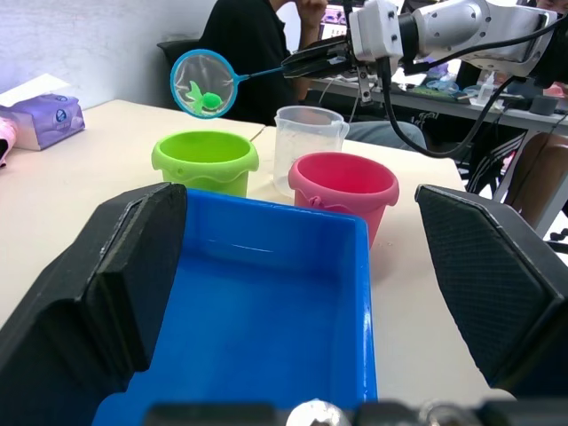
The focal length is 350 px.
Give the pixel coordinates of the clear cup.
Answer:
(305, 141)

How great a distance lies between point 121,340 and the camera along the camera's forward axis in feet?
0.210

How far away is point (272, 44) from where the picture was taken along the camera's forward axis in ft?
2.942

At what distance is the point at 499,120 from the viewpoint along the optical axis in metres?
0.968

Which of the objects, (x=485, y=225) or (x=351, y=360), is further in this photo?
(x=351, y=360)

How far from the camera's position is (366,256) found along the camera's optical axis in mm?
252

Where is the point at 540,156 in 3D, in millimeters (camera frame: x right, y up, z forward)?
(827, 185, 1103)

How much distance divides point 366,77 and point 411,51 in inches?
1.84

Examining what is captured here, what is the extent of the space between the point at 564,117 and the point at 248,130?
0.869m

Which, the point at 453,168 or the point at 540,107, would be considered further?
the point at 540,107

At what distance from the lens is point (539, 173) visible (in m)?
1.105

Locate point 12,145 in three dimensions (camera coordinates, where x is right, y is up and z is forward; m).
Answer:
(-0.400, 0.102, 0.506)

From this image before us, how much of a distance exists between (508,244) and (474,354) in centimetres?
2.6

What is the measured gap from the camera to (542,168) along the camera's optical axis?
1.087m

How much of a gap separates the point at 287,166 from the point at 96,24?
627 mm

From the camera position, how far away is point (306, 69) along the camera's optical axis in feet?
1.231

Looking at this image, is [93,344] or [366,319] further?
[366,319]

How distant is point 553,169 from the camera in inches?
41.05
